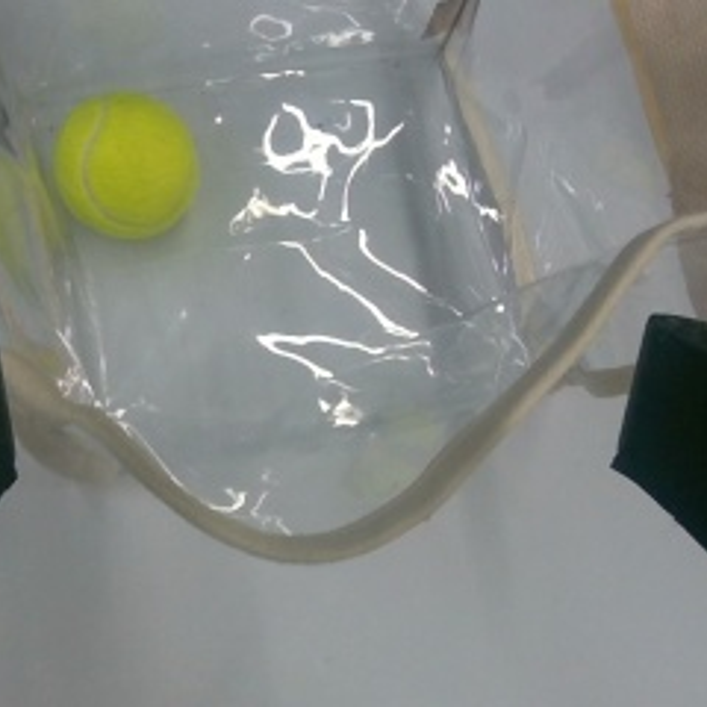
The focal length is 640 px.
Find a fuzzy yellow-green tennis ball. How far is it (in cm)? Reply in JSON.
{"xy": [125, 154], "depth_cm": 28.5}
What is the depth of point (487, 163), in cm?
35.6
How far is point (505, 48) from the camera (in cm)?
34.0
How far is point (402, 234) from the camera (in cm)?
34.7
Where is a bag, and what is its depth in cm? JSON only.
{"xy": [416, 266], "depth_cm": 34.4}
